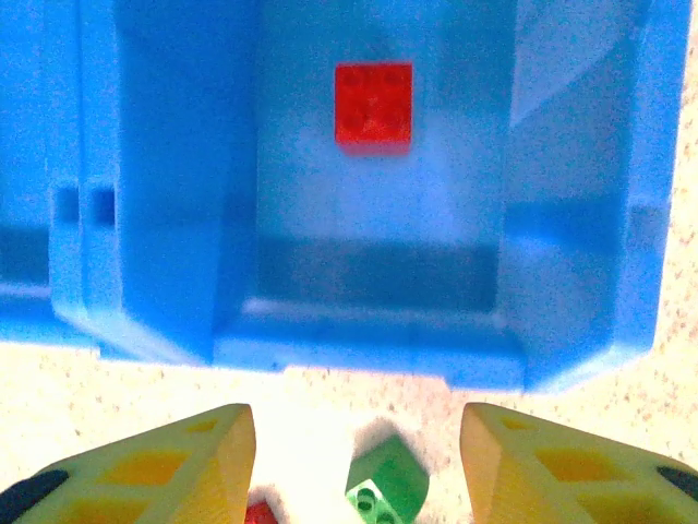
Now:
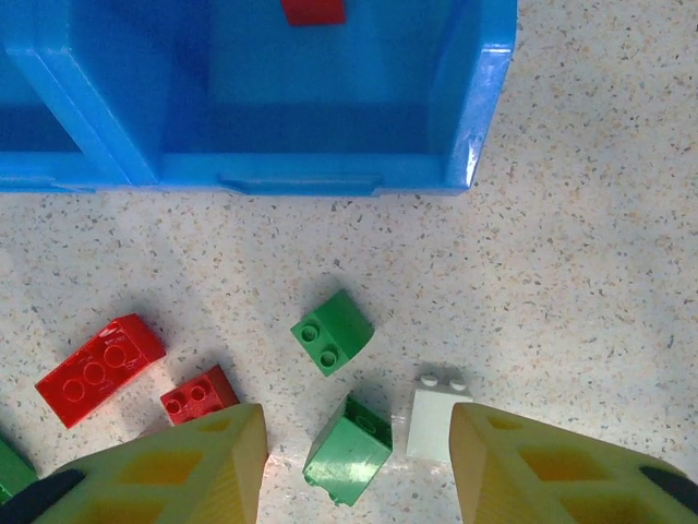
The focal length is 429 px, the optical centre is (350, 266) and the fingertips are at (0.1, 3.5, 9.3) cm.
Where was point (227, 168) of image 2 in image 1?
[284, 355]
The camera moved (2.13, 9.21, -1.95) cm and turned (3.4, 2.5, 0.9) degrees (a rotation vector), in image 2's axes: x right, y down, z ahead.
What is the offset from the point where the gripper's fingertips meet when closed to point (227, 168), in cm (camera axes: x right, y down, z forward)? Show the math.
Match in image 1: (284, 355)
Lens distortion: small
Without the rotation = (284, 355) rotated by (-3.4, -2.5, -0.9) degrees = (265, 384)
Shift in y = 384 - 168 = 216 px
Pixels from centre = 384 - 266 = 118 px
Depth = (focal length · move down - pixels from centre · move ahead) / shift = (429 · 9.21 - 118 · (-1.95)) / 216 = (3951.09 - (-230.1)) / 216 = 4181.19 / 216 = 19.4 cm
Right of the camera = (x - centre x) · depth / focal length = (227 - 350) · 19.4 / 429 = -5.6 cm
Down from the camera = (y - centre y) · depth / focal length = (168 - 266) · 19.4 / 429 = -4.4 cm
From the fingertips = (right, down, depth) - fingertips = (-5.6, -4.4, 19.4) - (0.1, 3.5, 9.3) = (-5.7, -7.9, 10.1) cm
Between the fingers? no
